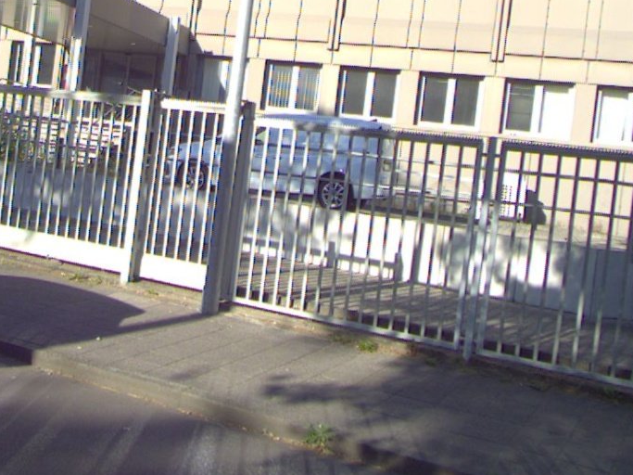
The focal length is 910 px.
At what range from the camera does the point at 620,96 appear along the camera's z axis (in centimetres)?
2724

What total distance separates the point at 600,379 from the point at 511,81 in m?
20.5

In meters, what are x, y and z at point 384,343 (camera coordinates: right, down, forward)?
(0.56, 0.91, 8.64)

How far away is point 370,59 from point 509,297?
16.1 m

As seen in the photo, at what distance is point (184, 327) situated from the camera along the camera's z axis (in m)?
8.32

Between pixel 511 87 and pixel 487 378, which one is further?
pixel 511 87

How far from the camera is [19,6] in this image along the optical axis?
866 inches

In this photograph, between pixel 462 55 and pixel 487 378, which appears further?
pixel 462 55

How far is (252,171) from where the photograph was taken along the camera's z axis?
30.1ft

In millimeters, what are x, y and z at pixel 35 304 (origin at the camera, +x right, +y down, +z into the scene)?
(-2652, 628, 8410)

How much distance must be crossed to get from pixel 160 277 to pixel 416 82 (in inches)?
755

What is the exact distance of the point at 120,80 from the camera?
3043 cm

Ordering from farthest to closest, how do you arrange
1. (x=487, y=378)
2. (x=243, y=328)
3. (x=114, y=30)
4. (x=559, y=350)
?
(x=114, y=30) > (x=559, y=350) > (x=243, y=328) > (x=487, y=378)

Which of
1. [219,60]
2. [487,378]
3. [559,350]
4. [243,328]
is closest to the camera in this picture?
[487,378]

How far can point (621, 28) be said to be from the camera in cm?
2668

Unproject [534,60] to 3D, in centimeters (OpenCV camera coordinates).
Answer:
(592, -480, 2707)

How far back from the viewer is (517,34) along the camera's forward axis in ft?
88.8

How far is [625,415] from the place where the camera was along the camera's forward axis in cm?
768

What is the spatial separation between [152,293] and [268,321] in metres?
1.32

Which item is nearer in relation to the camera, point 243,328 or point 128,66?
point 243,328

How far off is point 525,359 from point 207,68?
22597 mm

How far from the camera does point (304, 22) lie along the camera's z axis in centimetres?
2837

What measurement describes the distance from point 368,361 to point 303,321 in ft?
3.33
